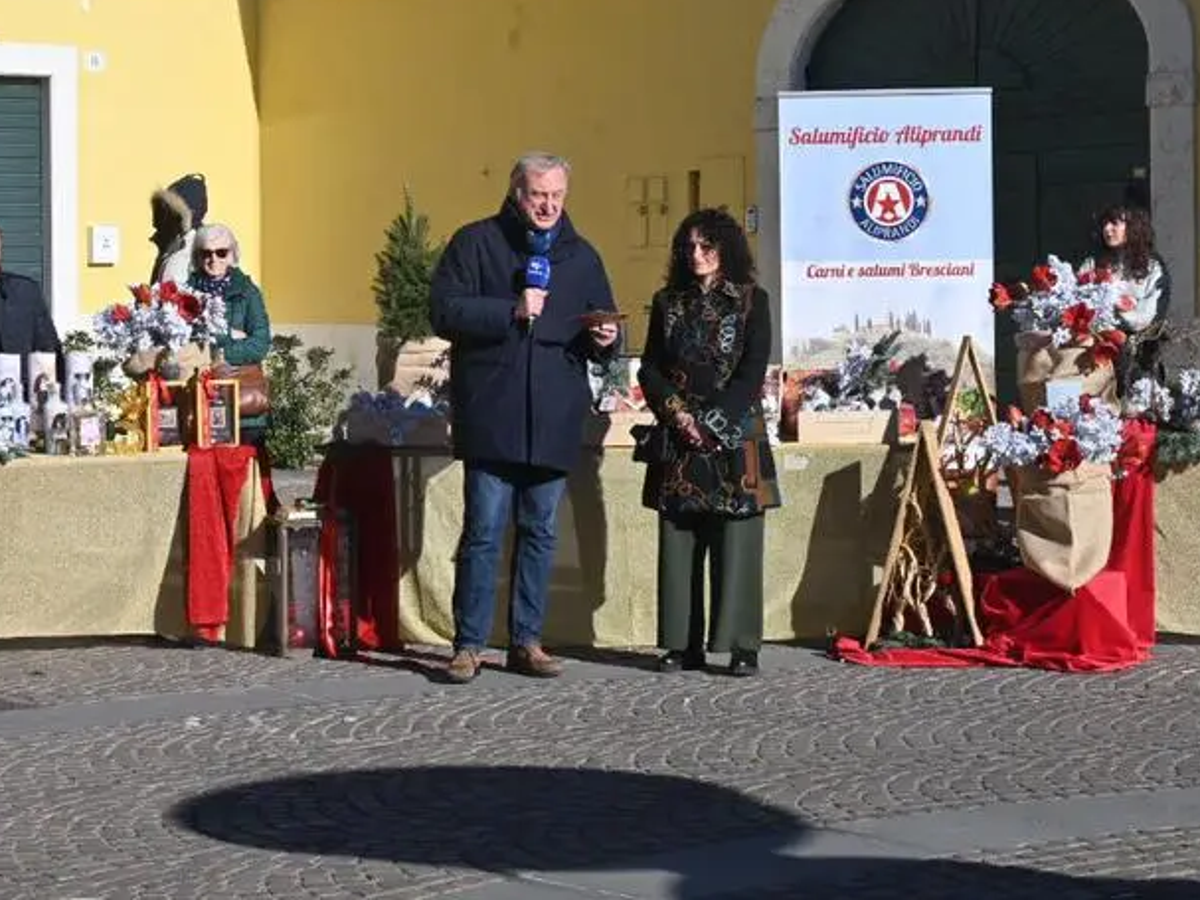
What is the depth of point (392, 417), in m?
12.125
